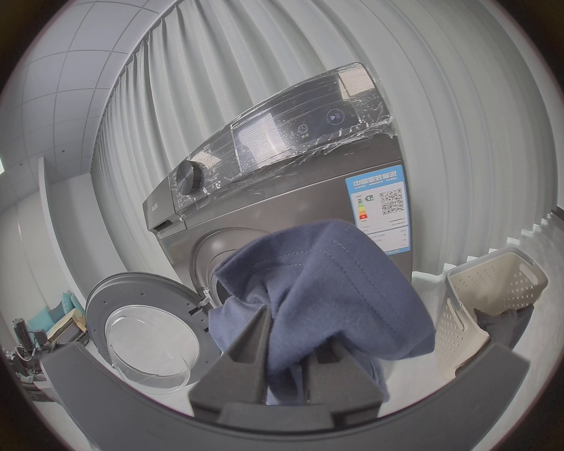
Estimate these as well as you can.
Check whether point x=179, y=169 lies at a greater depth than point x=367, y=158.
Answer: Yes.
Check whether point x=359, y=172 lies at a greater depth than point x=178, y=323.
Answer: No.
Check whether point x=153, y=259 lies at a greater depth than point x=231, y=195.
Answer: Yes.
Range to point x=373, y=210? [cm] No need to be exact.
Answer: 16
If you stretched a string from point x=179, y=169 straight to point x=373, y=210, how long would it be? [cm] No need to be exact.
Answer: 30
Could you work out the distance between point x=231, y=195 and point x=367, y=158? [cm] No need to be exact.
Answer: 18
